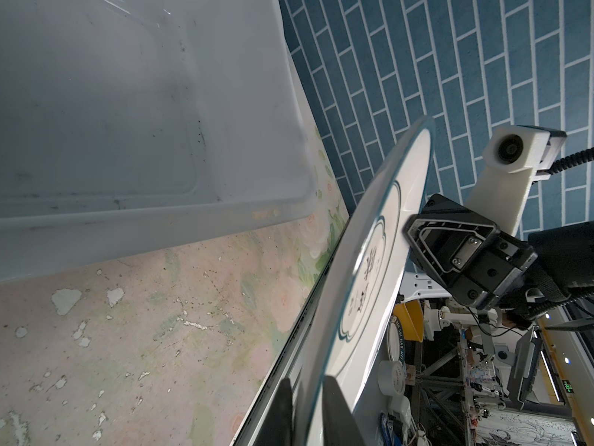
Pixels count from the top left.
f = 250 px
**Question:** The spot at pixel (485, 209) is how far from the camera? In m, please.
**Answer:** 0.228

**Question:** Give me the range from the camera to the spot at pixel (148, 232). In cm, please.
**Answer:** 14.0

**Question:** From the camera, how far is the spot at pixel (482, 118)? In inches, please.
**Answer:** 23.4

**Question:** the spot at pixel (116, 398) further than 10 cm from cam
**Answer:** Yes.

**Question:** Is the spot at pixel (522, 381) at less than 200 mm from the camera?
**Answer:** No.

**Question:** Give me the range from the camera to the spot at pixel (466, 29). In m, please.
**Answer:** 0.546

